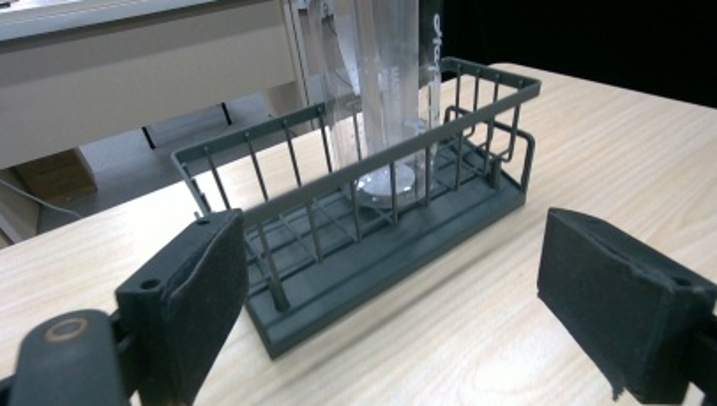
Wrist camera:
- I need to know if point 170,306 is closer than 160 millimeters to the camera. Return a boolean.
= True
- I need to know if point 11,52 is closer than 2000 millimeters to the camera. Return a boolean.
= True
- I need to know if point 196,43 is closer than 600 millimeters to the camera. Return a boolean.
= False
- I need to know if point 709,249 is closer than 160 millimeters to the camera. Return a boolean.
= False
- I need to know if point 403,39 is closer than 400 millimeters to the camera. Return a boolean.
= True
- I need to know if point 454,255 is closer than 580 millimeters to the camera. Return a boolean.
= True
